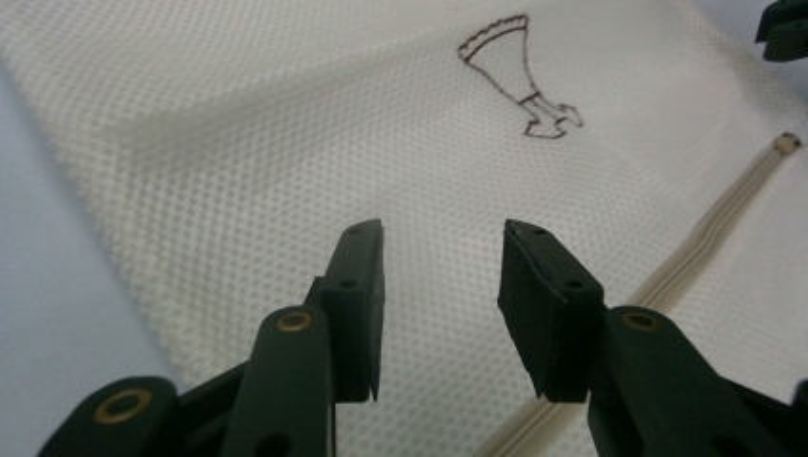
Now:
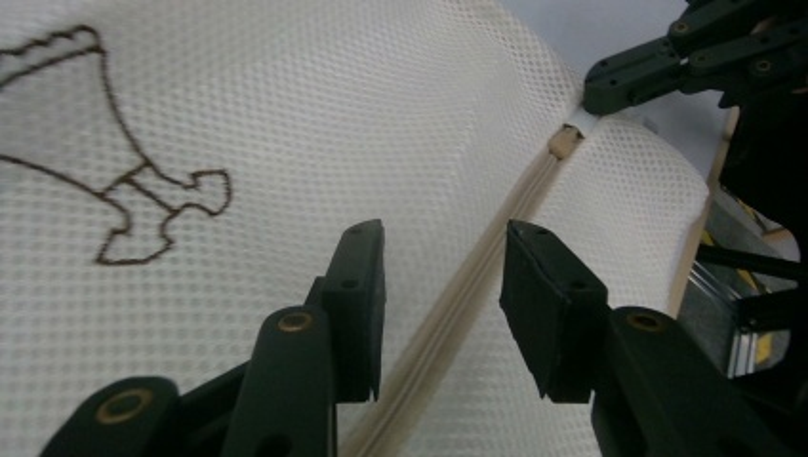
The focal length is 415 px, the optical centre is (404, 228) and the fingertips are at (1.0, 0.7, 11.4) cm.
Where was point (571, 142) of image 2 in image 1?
[792, 145]
